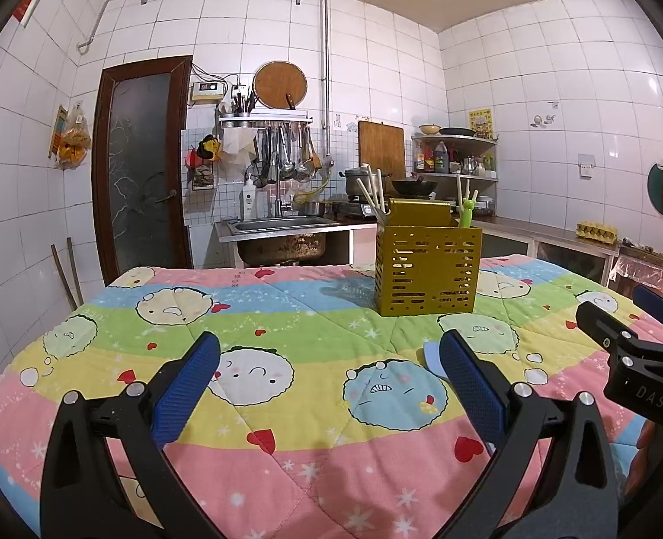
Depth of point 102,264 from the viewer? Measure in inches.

around 49.0 in

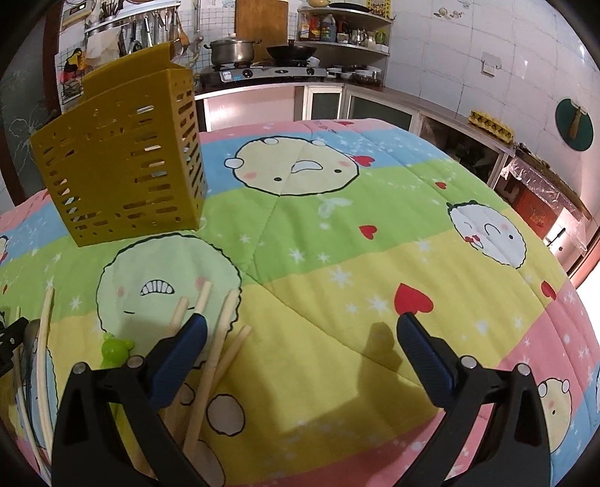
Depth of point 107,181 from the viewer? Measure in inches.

around 5.1 in

